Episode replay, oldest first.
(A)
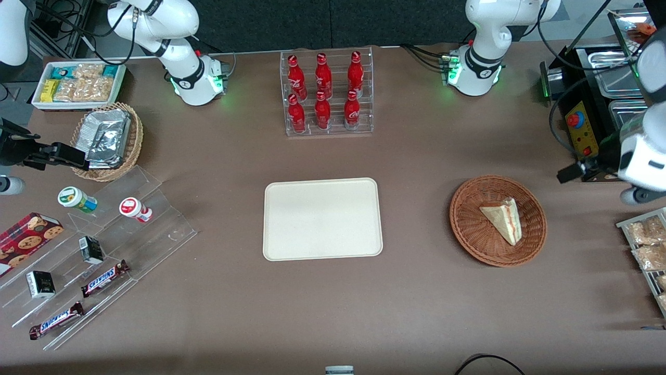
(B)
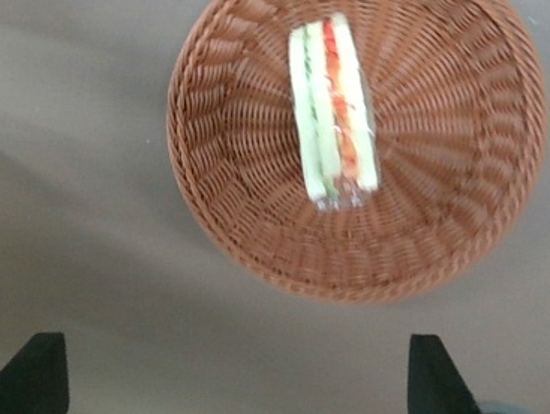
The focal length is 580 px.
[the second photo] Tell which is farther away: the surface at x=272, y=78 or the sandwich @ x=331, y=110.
The surface at x=272, y=78 is the more distant one.

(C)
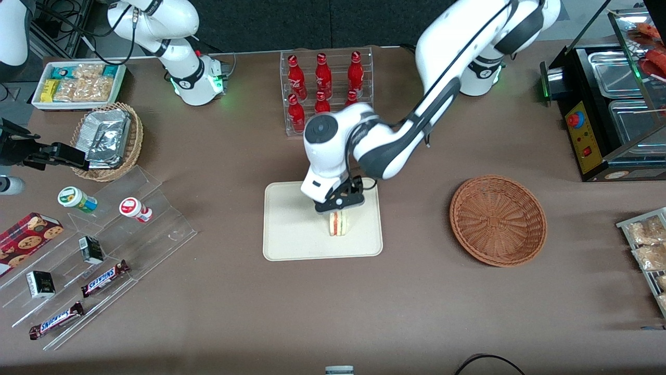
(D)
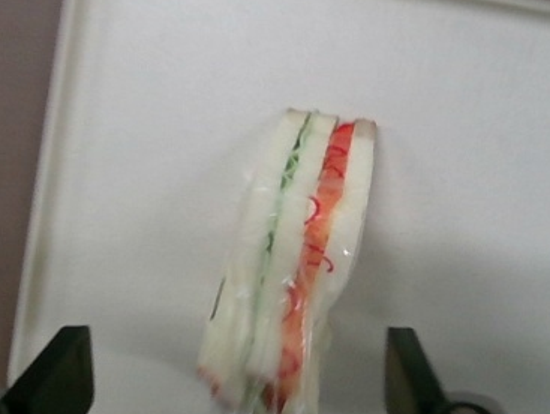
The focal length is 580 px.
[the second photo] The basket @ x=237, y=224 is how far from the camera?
19.8 inches.

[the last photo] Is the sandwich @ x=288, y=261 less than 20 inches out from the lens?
yep

